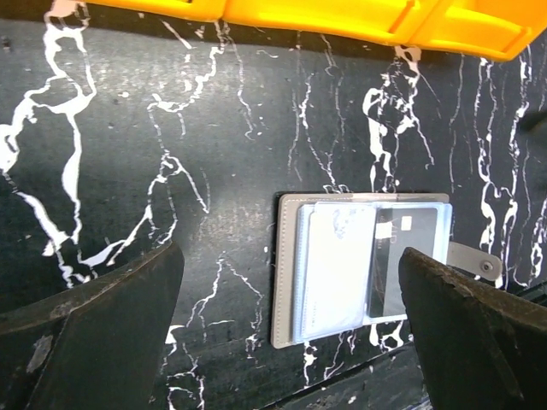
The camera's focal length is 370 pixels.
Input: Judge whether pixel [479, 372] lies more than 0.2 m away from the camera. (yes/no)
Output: no
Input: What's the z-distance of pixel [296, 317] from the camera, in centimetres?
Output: 24.4 cm, roughly.
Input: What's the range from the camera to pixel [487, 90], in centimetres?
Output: Looks like 32.1 cm.
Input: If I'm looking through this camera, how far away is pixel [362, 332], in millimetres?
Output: Roughly 291 mm from the viewpoint.
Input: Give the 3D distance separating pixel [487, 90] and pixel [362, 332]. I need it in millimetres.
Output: 240 mm
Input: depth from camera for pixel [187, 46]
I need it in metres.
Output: 0.197 m.
